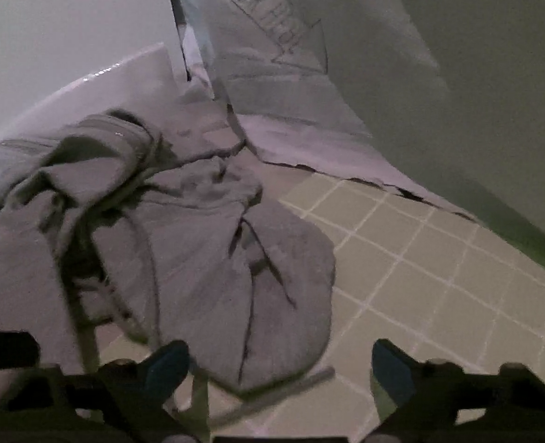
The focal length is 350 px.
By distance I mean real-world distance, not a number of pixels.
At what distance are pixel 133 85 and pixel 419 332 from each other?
1.285 feet

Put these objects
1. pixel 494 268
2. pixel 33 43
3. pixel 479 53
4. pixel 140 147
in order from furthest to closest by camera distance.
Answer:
pixel 33 43 → pixel 140 147 → pixel 494 268 → pixel 479 53

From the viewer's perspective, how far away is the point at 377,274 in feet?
0.636

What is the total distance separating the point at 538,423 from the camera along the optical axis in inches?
1.80

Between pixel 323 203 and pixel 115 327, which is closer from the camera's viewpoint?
pixel 115 327

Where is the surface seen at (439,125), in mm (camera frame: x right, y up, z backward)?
(116, 70, -216)

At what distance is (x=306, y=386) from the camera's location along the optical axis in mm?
145

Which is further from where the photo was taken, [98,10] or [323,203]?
[98,10]

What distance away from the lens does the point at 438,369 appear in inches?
3.15

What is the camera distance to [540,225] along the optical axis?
0.194 meters

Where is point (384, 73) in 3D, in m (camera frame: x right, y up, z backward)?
(0.078, 0.108, -0.224)

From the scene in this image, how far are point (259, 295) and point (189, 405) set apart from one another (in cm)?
7.1

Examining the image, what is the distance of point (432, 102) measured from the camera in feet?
0.692

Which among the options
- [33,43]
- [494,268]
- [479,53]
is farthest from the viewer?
[33,43]

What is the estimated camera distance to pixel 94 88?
355 millimetres

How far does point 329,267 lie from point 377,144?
0.120 m

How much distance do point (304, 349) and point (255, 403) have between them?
0.118 ft

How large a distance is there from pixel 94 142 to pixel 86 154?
0.44 inches

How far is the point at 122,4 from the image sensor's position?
34.3 cm

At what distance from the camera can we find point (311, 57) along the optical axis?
26.1 cm

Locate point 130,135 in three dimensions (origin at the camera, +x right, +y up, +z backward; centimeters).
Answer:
(-10.2, 6.4, -23.0)

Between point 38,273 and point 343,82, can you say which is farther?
point 343,82
